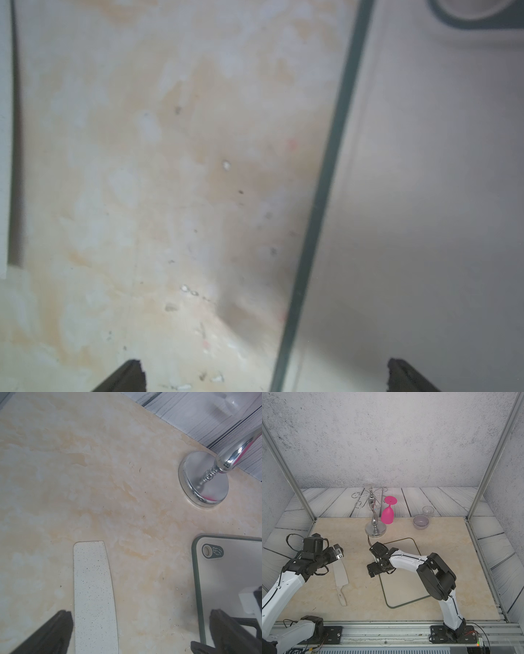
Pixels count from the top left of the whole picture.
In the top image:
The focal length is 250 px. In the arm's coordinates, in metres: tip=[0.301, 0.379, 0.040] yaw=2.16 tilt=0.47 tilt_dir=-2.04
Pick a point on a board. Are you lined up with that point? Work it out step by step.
Board: pixel (472, 219)
Spot straight below the gripper: (280, 331)
Offset right in the picture ≈ 0.075 m
Offset up in the picture ≈ 0.051 m
Picture right, in the arm's axes = (cos(yaw), sin(yaw)) = (cos(2.16), sin(2.16)) = (-0.556, 0.831)
Picture up, in the arm's axes = (-sin(yaw), cos(yaw)) = (-0.831, -0.556)
Move = offset right × picture right + offset up × picture up = 0.075 × (-0.556, 0.831) + 0.051 × (-0.831, -0.556) = (-0.084, 0.034) m
Target = tip + move = (0.301, 0.379) + (-0.084, 0.034) = (0.217, 0.413) m
Length of the move = √((-0.084)² + 0.034²) = 0.091 m
Lined up (within 0.02 m)? 0.091 ≥ 0.02, so no
